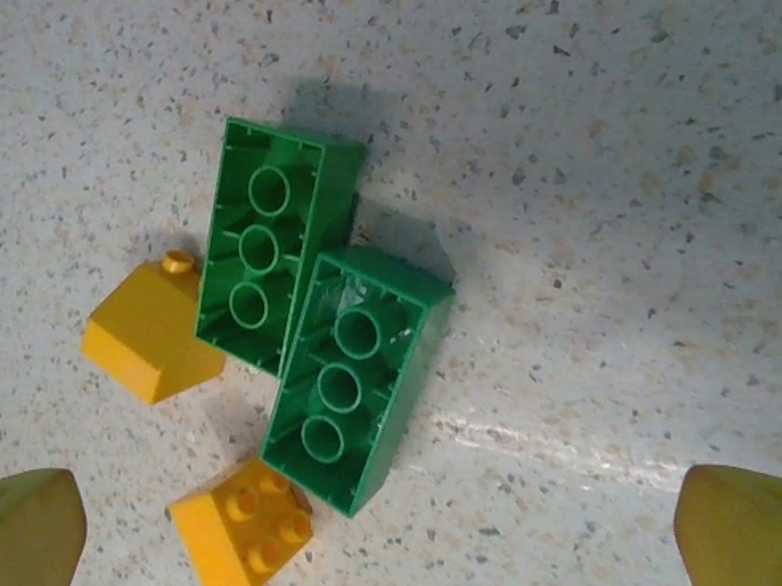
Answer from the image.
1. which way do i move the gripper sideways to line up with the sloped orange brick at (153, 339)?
left
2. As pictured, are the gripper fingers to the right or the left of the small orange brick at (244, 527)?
right
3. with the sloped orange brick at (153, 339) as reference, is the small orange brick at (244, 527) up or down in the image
down
